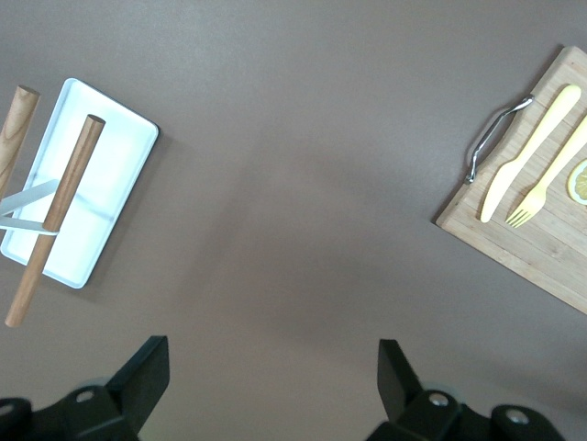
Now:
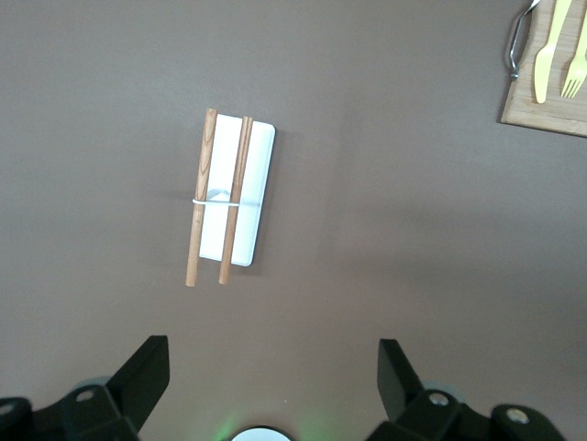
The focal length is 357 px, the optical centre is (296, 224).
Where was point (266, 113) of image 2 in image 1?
[153, 105]
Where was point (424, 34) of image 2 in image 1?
[389, 85]
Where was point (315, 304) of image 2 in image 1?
hidden
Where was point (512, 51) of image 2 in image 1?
[477, 150]
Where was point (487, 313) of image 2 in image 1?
[345, 409]
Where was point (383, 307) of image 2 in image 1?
[236, 375]
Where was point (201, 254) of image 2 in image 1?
[15, 255]
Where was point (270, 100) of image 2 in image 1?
[162, 89]
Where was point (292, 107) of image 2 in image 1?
[190, 111]
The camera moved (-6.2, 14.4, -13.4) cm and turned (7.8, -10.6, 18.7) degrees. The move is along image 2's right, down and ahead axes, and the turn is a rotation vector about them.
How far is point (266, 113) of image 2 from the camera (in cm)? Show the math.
Match in image 1: (153, 105)
Lens distortion: small
Without the rotation = (153, 105) rotated by (-7.8, 10.6, -18.7) degrees = (207, 199)
Parallax in y = 199 - 113 = 86 px
Pixels from centre = 199 - 224 = -25 px
Depth = (focal length × move down - pixels from centre × move ahead) / parallax = (357 × 14.4 - (-25) × (-13.4)) / 86 = (5140.8 - 335) / 86 = 4805.8 / 86 = 55.9 cm
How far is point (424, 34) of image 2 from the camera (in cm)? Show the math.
Match in image 1: (389, 85)
Lens distortion: small
Without the rotation = (389, 85) rotated by (-7.8, 10.6, -18.7) degrees = (413, 99)
Parallax in y = 99 - 34 = 65 px
Pixels from centre = 99 - 224 = -125 px
Depth = (focal length × move down - pixels from centre × move ahead) / parallax = (357 × 14.4 - (-125) × (-13.4)) / 65 = (5140.8 - 1675) / 65 = 3465.8 / 65 = 53.3 cm
